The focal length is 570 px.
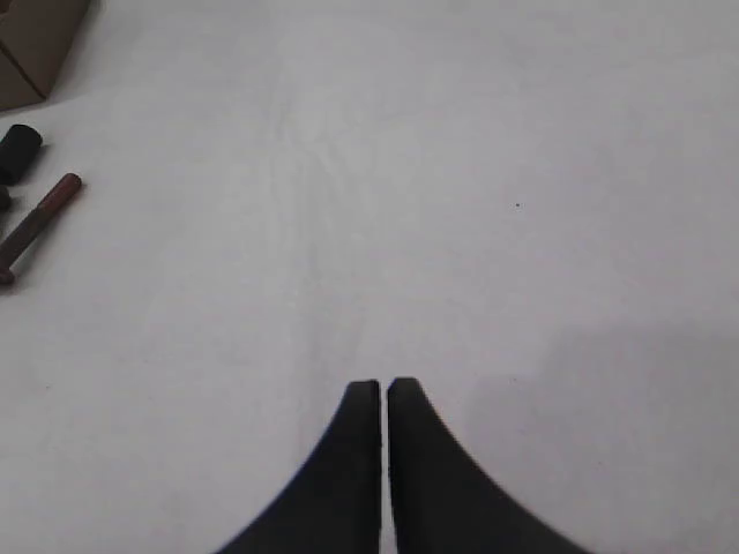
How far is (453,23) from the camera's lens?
406 mm

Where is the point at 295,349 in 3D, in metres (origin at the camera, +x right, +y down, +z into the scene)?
(-0.036, 0.043, 0.254)

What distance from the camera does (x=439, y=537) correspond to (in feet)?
0.227

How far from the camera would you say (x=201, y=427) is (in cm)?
23.7

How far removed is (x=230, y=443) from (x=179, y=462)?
0.069ft

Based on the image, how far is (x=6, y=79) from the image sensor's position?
416 mm

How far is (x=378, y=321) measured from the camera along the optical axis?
0.256 meters

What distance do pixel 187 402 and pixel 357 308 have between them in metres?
0.084

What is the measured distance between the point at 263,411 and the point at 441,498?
171mm

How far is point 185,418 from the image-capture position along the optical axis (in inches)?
9.50

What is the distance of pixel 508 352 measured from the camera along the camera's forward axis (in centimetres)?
23.5

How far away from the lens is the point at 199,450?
0.757ft

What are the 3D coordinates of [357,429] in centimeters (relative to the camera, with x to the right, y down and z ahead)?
(-0.3, 2.9, 9.5)

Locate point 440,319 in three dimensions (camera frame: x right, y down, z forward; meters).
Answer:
(0.028, 0.029, 0.251)

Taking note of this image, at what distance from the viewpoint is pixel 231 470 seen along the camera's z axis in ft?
0.730
